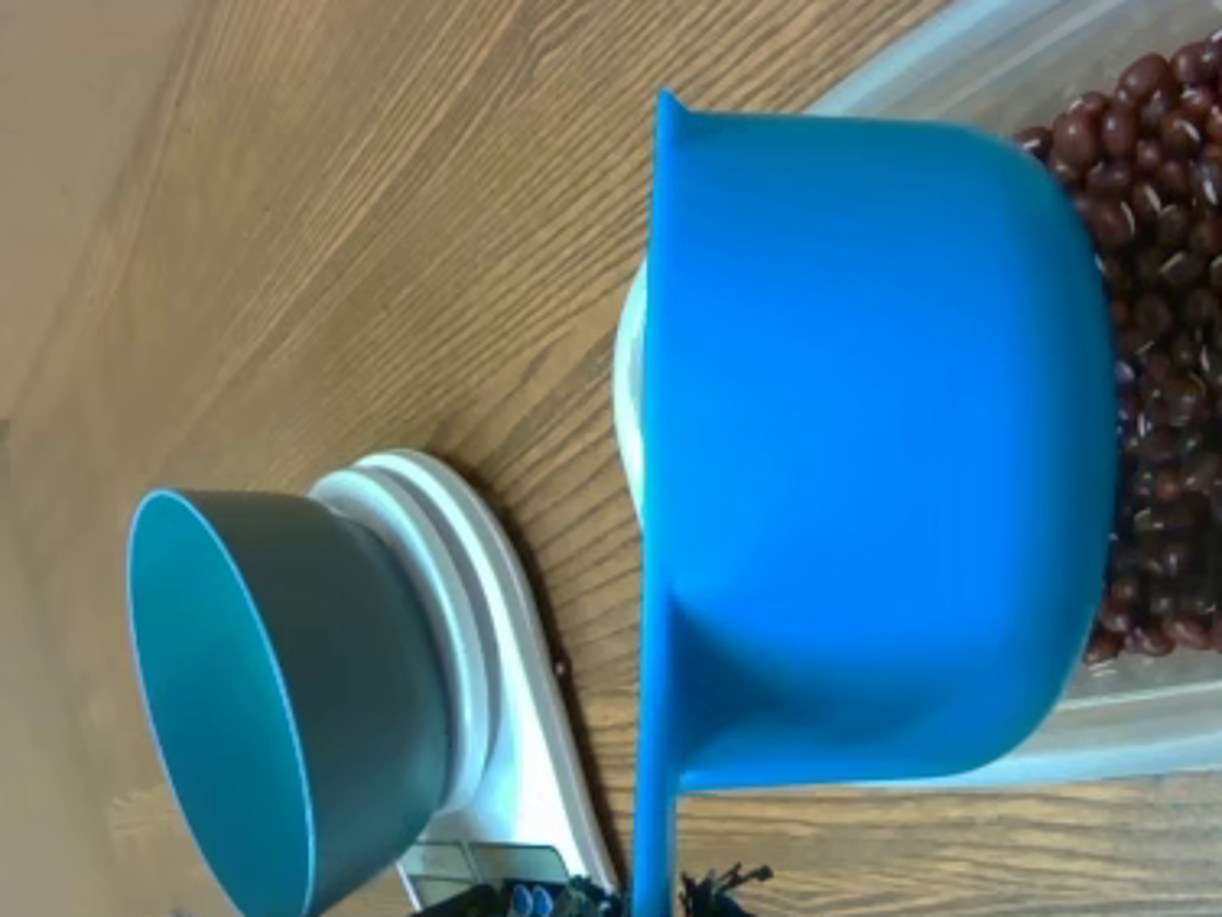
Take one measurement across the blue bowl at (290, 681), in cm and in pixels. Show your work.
Real span ≈ 13.6 cm
Edge pixels: (236, 495), (352, 888)
Span in the image = sqrt((352 - 236)^2 + (888 - 495)^2) = 410 px
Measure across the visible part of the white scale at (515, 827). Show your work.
Real span ≈ 17.0 cm
Edge pixels: (386, 454), (508, 879)
Span in the image = sqrt((508 - 386)^2 + (879 - 454)^2) = 442 px
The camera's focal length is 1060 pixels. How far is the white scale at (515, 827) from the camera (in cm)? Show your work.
Depth = focal length * real span / span in the image = 1060 * 17.0 / 442 = 40.8 cm
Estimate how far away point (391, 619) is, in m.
0.35
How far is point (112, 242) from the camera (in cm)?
68.4
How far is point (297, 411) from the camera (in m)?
0.52
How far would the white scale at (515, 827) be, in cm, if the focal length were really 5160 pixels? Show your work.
Depth = focal length * real span / span in the image = 5160 * 17.0 / 442 = 198.5 cm
